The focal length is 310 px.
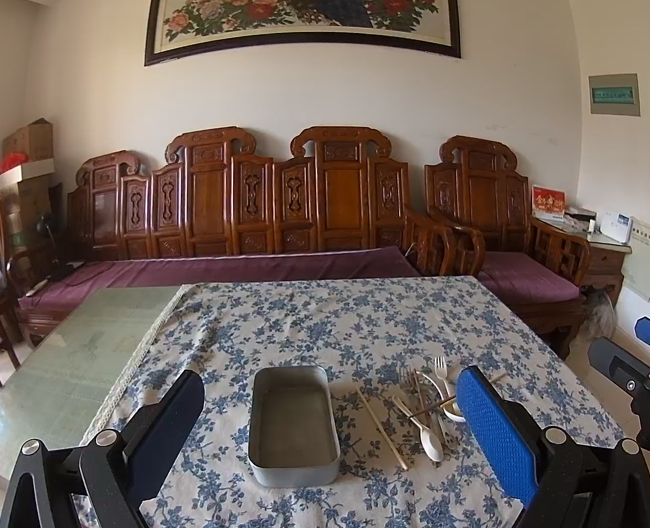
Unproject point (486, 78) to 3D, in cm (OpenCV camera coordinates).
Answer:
(95.6, -112.9, 145.1)

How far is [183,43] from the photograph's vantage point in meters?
1.312

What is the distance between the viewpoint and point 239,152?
154.2 centimetres

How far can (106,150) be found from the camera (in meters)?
1.493

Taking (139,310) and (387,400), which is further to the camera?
(139,310)

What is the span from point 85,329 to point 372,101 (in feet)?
5.373

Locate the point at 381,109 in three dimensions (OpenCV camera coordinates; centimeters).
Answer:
(29.8, -84.0, 152.7)

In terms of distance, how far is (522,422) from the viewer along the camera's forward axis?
0.071m

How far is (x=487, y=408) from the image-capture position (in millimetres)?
87

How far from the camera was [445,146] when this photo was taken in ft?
5.128

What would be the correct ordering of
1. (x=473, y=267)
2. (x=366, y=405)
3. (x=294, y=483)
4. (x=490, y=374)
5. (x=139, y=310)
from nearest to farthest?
1. (x=294, y=483)
2. (x=366, y=405)
3. (x=490, y=374)
4. (x=139, y=310)
5. (x=473, y=267)

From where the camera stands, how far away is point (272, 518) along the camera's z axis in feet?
0.971

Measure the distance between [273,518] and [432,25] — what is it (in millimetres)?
2097

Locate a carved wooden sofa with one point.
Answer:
(250, 202)

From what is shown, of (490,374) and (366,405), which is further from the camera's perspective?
(490,374)

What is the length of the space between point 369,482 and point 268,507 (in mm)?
144

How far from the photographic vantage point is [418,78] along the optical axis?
146.7 centimetres

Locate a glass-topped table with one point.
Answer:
(77, 359)

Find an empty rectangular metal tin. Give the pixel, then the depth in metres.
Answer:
(295, 474), 0.331 metres

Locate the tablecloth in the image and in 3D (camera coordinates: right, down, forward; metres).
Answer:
(356, 324), at (0.077, 0.146, 0.747)

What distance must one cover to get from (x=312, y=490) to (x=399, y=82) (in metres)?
1.780
